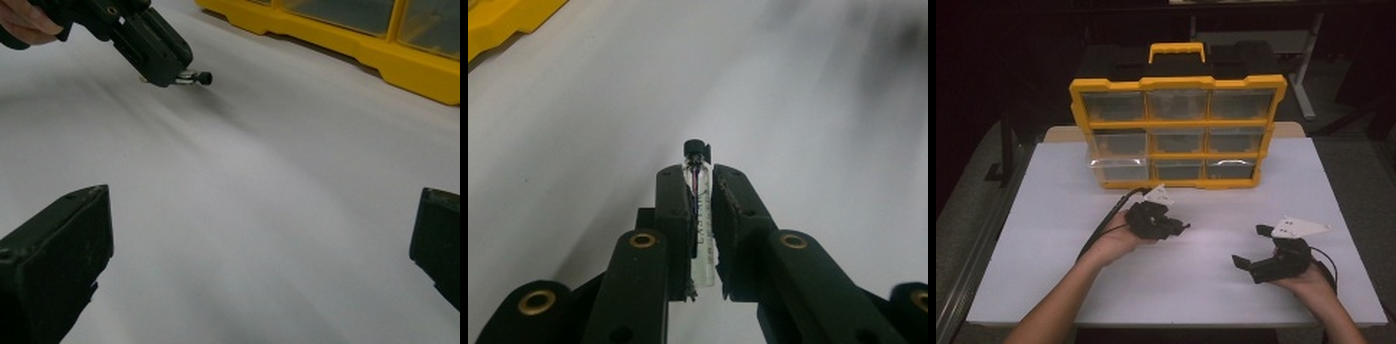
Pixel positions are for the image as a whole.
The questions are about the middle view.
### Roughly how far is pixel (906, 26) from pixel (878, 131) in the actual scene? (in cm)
roughly 11.3 cm

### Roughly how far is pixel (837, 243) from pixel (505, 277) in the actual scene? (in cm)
roughly 15.2 cm

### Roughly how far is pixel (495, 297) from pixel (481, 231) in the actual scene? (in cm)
roughly 3.0 cm

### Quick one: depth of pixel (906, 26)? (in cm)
Maybe 25.0 cm.

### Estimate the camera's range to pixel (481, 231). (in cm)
Close to 12.9 cm.

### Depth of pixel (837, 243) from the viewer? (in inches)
Approximately 6.2 in.

